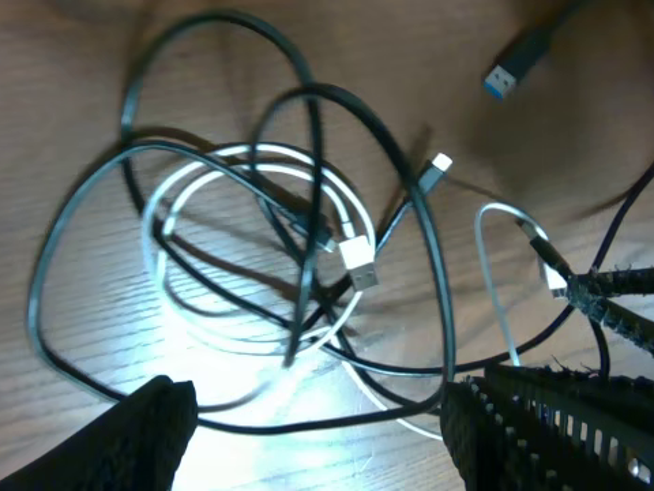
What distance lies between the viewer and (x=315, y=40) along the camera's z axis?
0.21 metres

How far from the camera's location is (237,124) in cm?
20.9

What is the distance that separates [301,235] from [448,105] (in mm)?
106

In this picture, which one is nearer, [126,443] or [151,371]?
[126,443]

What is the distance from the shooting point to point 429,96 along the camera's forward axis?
9.25 inches

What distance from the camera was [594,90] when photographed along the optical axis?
266mm

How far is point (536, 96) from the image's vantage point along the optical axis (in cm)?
25.5

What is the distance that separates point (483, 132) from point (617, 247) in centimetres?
13.9

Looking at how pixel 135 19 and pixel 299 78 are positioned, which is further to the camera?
pixel 299 78

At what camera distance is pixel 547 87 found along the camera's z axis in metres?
0.26

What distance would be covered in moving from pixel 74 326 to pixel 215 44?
0.485ft

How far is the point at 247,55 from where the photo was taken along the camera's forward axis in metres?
0.20

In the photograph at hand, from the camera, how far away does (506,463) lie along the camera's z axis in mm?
74

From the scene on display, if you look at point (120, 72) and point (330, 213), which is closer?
point (120, 72)

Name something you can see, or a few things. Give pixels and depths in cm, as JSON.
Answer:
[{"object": "white USB plug", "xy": [357, 255], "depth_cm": 23.9}, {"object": "blue-tipped plug", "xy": [518, 68], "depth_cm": 24.1}]

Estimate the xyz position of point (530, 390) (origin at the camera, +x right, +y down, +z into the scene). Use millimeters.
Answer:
(71, 51, 155)

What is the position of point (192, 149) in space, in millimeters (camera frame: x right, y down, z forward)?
(-62, -44, 203)

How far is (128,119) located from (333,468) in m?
0.23
